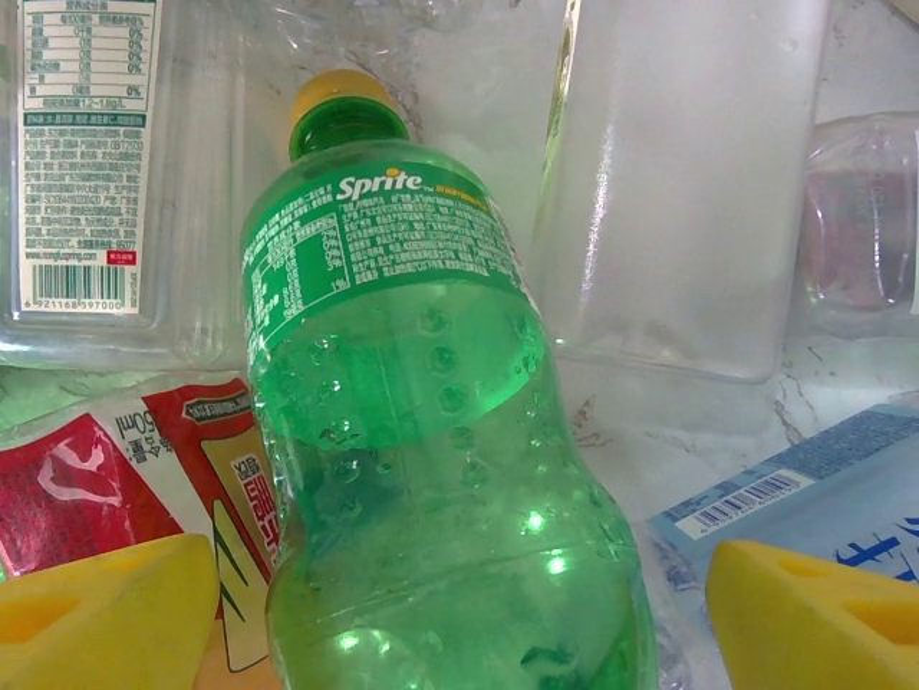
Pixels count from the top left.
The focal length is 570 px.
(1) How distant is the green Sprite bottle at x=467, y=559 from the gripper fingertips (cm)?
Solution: My estimate: 2 centimeters.
